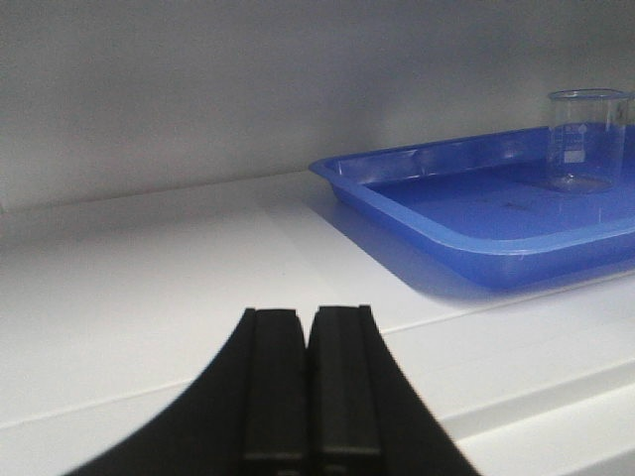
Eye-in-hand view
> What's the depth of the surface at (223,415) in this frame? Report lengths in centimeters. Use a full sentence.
The camera is separated from the surface at (223,415) by 7.6 cm.
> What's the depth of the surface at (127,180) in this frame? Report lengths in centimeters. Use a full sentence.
The camera is separated from the surface at (127,180) by 51.7 cm.
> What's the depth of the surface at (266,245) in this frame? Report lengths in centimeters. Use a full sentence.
The camera is separated from the surface at (266,245) by 34.0 cm.
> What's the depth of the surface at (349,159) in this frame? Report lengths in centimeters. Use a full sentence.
The camera is separated from the surface at (349,159) by 45.6 cm.
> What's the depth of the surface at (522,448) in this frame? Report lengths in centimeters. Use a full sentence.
The camera is separated from the surface at (522,448) by 15.5 cm.
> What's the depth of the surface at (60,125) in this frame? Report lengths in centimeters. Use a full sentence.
The camera is separated from the surface at (60,125) by 48.3 cm.
